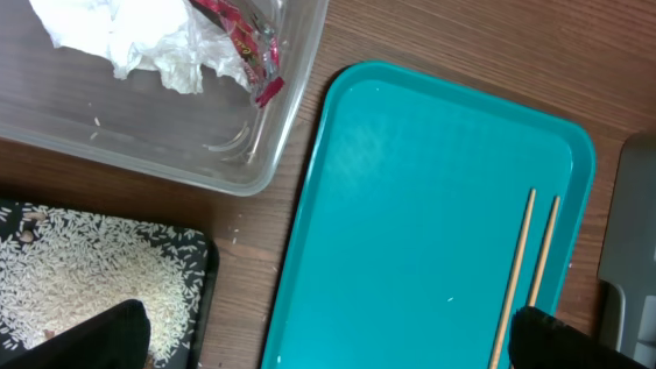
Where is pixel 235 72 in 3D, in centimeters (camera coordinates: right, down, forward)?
(-7.3, -8.9, 30.2)

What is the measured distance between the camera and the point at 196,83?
297mm

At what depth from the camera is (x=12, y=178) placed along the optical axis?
11.77 inches

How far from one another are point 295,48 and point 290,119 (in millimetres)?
58

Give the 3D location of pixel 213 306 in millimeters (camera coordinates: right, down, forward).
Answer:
(-104, 111, 343)

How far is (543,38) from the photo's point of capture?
15.37 inches

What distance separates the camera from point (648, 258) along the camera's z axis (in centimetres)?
38.9

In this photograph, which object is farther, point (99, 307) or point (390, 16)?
point (390, 16)

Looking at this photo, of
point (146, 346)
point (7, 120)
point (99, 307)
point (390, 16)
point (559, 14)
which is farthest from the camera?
point (559, 14)

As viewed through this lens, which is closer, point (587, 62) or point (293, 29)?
point (293, 29)

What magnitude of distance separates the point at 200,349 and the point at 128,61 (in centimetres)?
25.0

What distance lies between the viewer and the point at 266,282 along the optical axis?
13.84 inches

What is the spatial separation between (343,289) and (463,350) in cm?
15.7

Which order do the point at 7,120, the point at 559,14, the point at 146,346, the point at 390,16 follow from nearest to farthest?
the point at 146,346 → the point at 7,120 → the point at 390,16 → the point at 559,14

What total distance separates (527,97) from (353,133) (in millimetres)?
194

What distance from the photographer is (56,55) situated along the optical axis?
11.50 inches

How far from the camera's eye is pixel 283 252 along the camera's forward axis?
0.35 meters

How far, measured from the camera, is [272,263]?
35.1 centimetres

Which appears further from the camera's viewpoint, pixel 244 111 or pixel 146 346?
pixel 244 111

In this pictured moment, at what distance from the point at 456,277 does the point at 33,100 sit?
409 mm

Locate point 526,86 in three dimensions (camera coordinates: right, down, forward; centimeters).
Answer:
(20.7, -10.2, 39.2)

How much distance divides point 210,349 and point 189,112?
21.5cm

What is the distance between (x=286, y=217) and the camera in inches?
13.75
